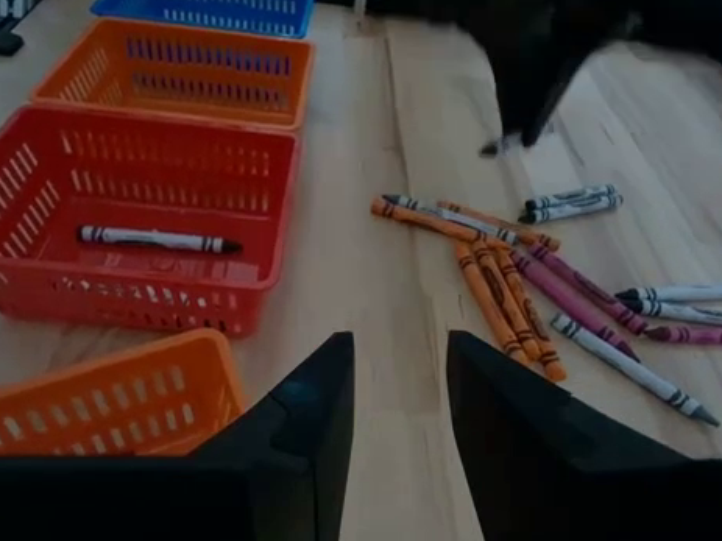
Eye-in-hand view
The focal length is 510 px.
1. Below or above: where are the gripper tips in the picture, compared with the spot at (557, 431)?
above
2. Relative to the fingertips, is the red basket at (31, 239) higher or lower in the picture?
higher
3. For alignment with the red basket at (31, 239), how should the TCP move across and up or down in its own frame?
18.1 centimetres left, then 2.6 centimetres down
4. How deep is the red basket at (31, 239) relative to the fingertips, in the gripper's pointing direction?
16.2 centimetres
